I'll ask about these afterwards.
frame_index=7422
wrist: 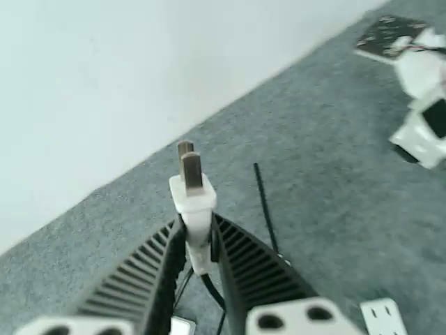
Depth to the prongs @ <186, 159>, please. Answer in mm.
107 mm
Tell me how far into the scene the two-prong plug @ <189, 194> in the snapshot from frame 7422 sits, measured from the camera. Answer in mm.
114 mm
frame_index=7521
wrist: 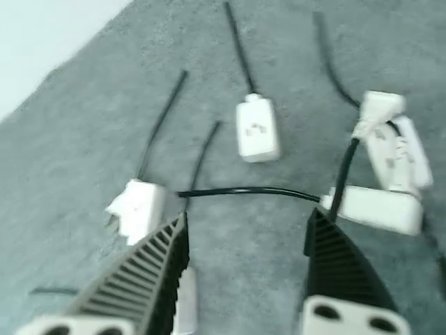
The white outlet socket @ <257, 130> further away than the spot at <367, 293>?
yes
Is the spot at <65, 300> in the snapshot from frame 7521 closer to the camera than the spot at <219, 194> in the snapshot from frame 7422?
yes
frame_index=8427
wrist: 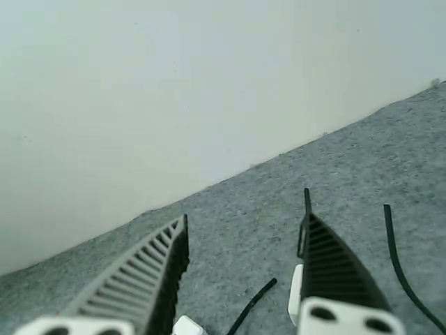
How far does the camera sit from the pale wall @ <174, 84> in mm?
433 mm
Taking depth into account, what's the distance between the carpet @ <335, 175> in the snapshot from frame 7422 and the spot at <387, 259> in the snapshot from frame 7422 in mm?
110 mm
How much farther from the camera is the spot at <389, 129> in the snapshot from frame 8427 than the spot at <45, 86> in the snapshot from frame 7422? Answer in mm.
98 mm
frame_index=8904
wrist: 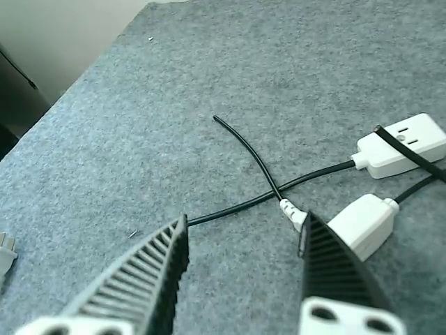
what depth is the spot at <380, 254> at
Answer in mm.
190 mm
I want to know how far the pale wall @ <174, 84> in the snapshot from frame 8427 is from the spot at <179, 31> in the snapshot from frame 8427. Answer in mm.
67 mm
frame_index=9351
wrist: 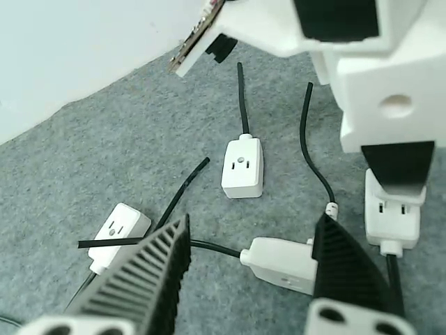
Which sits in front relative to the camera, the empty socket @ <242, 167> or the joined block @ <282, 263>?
the joined block
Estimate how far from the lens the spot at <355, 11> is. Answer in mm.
83 mm
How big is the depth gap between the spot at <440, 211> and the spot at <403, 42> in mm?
110 mm
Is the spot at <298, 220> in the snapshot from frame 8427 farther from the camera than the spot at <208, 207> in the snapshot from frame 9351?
yes
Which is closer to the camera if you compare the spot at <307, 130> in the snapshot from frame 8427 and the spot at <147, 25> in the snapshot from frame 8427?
the spot at <147, 25> in the snapshot from frame 8427
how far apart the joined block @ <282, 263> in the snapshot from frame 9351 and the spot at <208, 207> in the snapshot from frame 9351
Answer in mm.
92 mm
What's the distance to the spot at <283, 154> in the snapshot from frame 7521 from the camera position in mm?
263 mm
